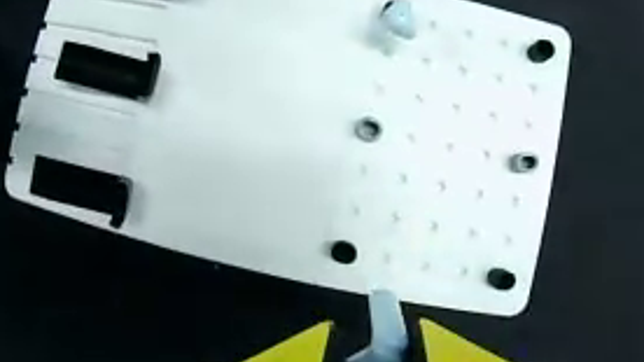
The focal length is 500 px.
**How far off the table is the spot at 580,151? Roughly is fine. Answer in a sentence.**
It's 0 mm up.

